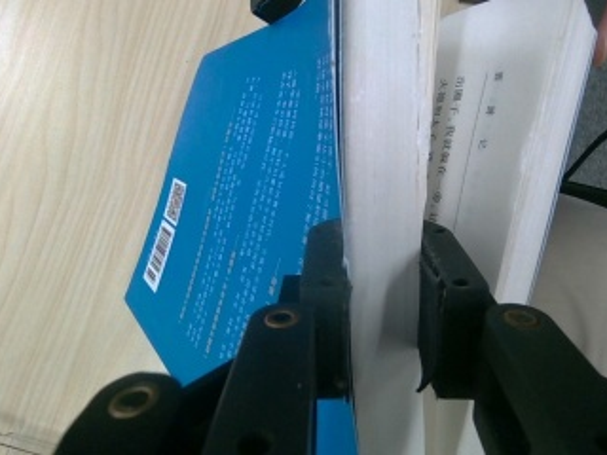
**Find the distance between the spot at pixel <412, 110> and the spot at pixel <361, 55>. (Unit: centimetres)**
About 1.4 cm apart.

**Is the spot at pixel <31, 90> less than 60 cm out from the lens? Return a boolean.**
true

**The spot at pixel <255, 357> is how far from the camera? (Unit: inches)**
2.5 in.

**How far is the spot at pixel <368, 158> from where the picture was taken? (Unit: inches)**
About 3.2 in from the camera.

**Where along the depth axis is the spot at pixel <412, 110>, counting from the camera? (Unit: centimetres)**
Maybe 7.9 cm.

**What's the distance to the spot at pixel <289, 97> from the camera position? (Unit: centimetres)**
It's about 18.9 cm away.

